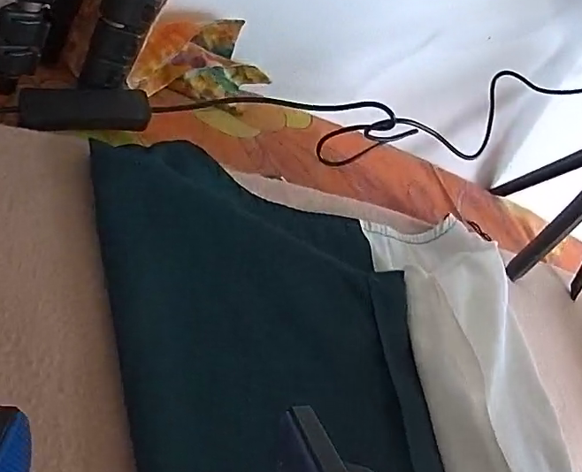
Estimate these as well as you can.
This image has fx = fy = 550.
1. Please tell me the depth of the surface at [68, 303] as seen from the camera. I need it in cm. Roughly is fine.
20
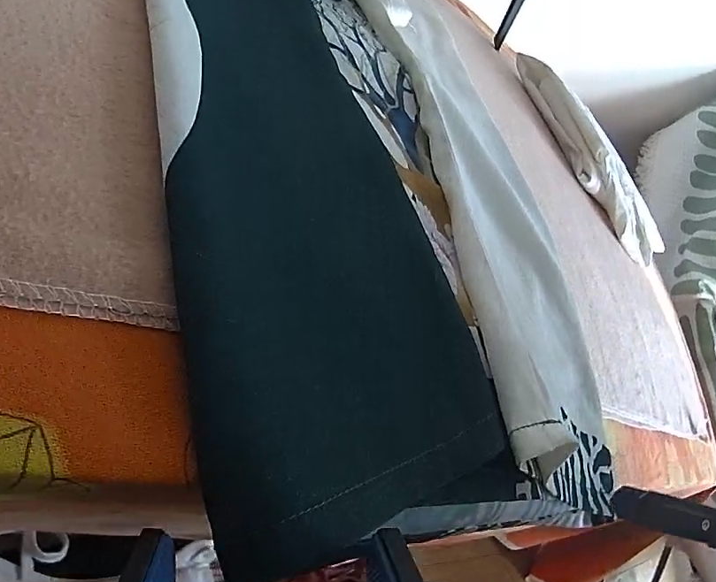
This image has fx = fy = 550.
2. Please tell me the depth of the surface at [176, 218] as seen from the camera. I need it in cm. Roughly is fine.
15
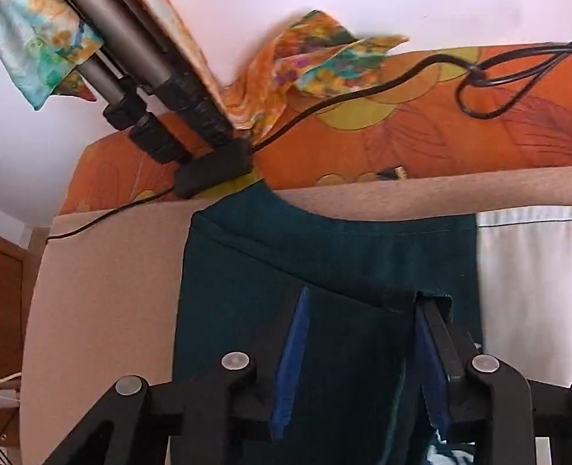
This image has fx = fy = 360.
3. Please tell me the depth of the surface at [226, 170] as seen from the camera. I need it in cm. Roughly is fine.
22
